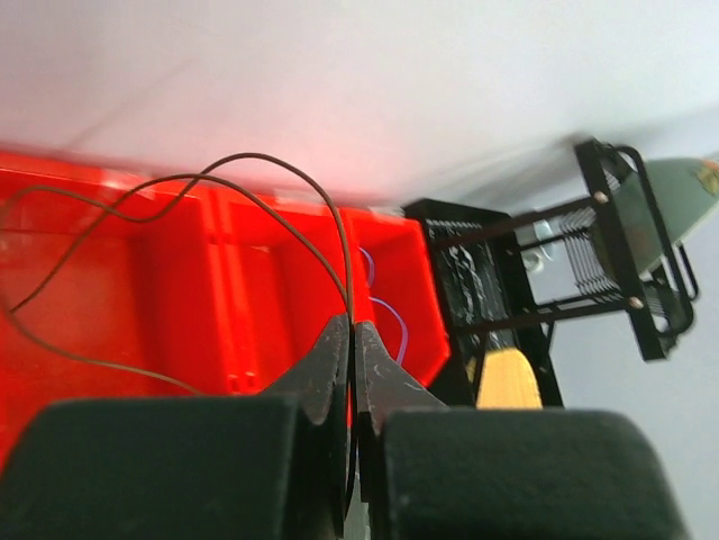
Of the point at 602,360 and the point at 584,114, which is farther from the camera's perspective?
the point at 602,360

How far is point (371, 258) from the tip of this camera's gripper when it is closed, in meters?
0.33

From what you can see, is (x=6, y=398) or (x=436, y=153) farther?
(x=436, y=153)

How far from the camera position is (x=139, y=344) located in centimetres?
28.3

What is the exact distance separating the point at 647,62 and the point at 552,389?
0.52 m

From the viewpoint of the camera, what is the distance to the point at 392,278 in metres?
0.46

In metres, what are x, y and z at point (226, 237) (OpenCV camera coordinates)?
(-0.083, -0.022, 0.270)

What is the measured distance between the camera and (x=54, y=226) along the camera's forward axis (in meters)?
0.25

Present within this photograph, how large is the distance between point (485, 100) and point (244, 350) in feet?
0.71

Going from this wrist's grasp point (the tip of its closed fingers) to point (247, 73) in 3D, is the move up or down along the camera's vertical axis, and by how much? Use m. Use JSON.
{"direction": "up", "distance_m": 0.107}

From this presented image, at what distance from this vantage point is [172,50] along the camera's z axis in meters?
0.17

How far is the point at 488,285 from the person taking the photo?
2.369 ft

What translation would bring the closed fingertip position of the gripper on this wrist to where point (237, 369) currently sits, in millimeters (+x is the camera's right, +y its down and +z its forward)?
(-69, 36, 103)

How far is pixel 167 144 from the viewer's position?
0.23 meters

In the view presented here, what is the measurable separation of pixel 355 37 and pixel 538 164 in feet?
1.09

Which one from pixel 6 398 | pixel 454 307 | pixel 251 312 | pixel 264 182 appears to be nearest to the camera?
pixel 6 398

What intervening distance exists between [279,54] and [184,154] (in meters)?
0.10

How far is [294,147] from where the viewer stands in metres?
0.28

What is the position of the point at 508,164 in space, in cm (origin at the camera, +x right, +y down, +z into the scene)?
(14.6, -10.8, 43.3)

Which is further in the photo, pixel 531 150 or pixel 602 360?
pixel 602 360

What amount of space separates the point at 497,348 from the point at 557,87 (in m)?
0.48

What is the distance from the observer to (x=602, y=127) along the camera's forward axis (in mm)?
387

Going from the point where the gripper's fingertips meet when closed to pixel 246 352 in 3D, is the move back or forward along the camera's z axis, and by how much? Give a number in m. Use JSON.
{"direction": "forward", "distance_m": 0.110}

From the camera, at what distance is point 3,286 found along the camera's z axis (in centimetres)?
23.8

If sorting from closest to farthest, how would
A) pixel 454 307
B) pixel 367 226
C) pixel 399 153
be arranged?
pixel 399 153 → pixel 367 226 → pixel 454 307

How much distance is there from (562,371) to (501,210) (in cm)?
32.6

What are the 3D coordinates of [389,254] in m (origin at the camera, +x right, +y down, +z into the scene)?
(0.030, -0.020, 0.466)
